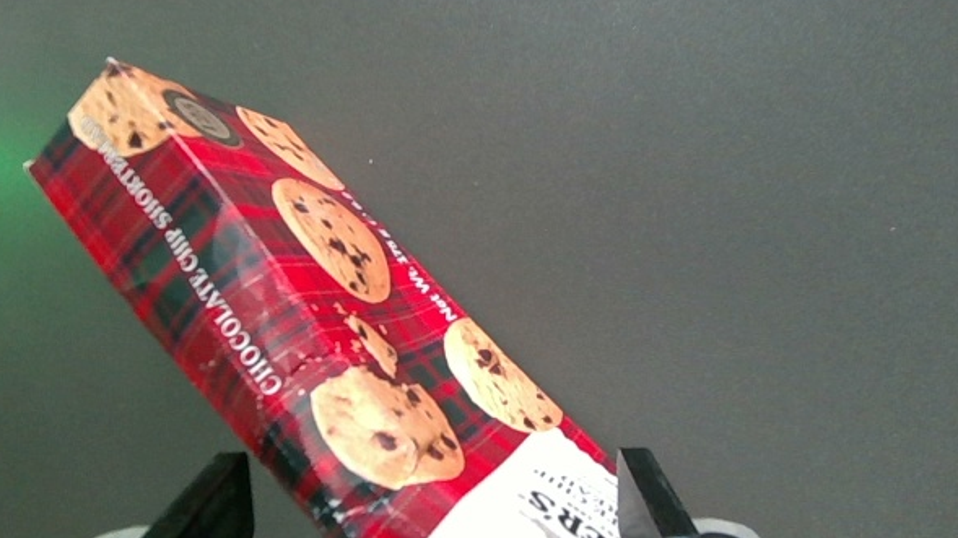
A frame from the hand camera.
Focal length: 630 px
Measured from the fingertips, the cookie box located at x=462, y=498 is 30 millimeters away.
